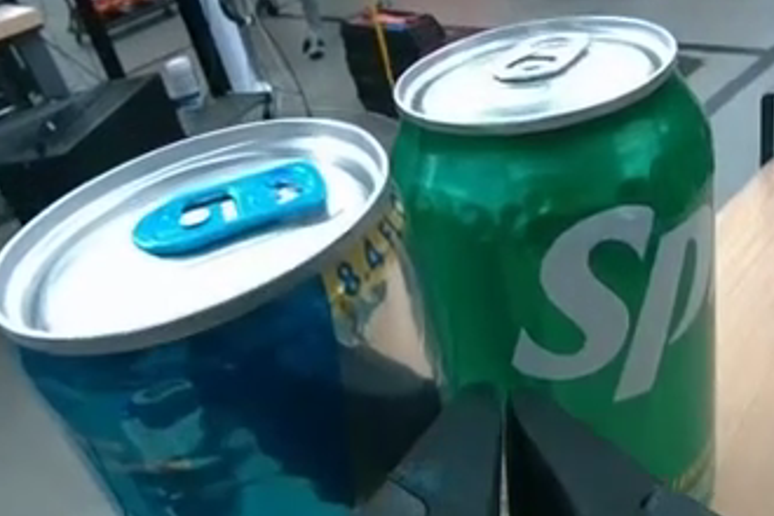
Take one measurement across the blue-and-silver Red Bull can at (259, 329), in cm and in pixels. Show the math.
Physical size ~ 4.5 cm
Edges: (78, 449), (399, 237)
Apparent size = sqrt((399 - 78)**2 + (449 - 237)**2) = 385 px
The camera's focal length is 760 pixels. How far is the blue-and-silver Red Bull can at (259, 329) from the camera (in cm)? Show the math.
Depth = focal length * physical size / apparent size = 760 * 4.5 / 385 = 8.9 cm
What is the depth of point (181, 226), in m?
0.095
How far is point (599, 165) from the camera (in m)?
0.128
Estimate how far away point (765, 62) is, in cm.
280.0
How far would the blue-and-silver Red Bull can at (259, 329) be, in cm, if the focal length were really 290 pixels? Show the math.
Depth = focal length * physical size / apparent size = 290 * 4.5 / 385 = 3.4 cm
